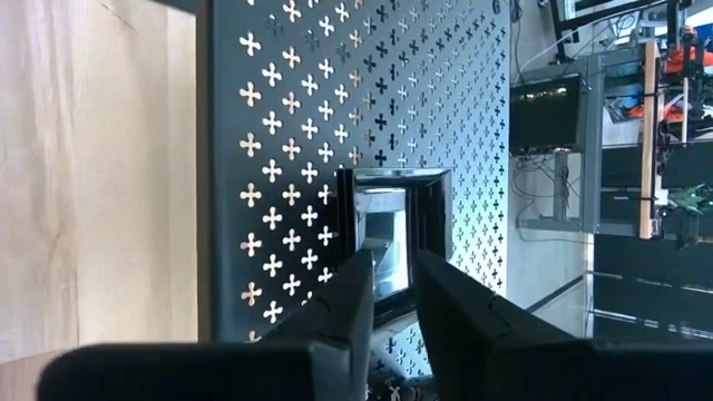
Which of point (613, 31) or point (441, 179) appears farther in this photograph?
point (613, 31)

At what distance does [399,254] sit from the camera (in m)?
0.160

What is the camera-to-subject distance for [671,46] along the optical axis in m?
2.450

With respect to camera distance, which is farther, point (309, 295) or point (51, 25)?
point (51, 25)

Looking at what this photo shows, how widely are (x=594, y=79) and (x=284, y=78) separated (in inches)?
107.64

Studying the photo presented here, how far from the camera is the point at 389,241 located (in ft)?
0.511

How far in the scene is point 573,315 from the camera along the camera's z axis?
3.677 metres

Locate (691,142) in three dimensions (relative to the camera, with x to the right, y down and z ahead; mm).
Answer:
(2067, -379, 2254)

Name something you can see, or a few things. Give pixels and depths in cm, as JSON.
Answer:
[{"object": "square plate", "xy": [392, 242], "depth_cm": 15.7}]

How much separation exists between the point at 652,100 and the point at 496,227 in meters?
2.662

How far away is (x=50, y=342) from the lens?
0.184 m

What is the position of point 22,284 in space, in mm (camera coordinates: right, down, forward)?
(-167, 41, 176)

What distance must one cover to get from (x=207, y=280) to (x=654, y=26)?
4219 millimetres

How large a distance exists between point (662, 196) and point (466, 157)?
2656 mm

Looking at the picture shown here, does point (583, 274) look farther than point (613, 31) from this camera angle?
Yes

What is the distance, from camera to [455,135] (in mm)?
203

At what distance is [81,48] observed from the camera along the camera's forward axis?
0.189 m

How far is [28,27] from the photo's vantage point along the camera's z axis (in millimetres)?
175
